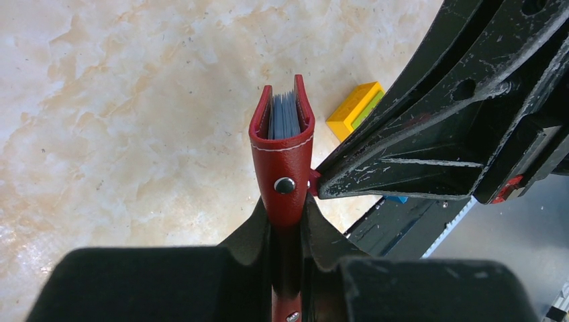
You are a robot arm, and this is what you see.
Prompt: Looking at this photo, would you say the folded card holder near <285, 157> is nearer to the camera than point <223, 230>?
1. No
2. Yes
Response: 2. Yes

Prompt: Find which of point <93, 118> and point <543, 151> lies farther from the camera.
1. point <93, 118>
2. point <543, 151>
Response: 1. point <93, 118>

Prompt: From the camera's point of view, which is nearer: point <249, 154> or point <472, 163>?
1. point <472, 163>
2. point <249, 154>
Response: 1. point <472, 163>

